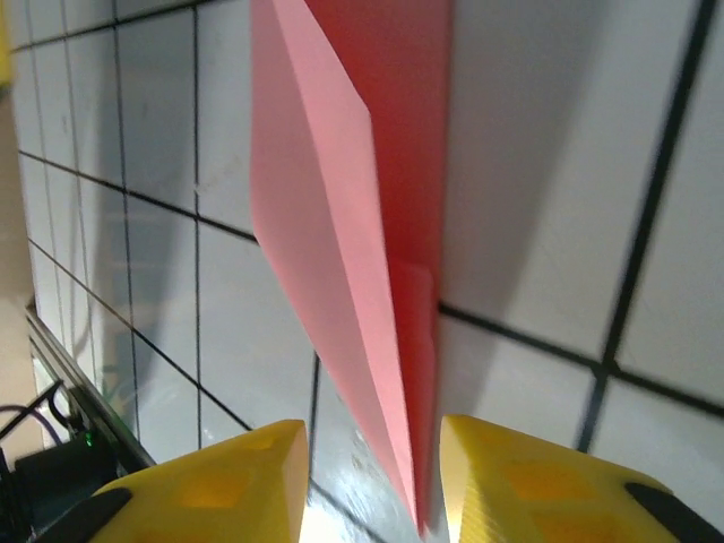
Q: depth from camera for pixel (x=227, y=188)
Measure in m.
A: 0.208 m
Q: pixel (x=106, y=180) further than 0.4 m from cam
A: Nope
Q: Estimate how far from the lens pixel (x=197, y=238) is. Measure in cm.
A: 23.7 cm
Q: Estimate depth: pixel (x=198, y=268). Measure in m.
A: 0.241 m
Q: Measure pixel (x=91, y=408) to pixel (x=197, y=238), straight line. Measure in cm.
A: 30.0 cm
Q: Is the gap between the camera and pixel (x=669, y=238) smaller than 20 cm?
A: Yep
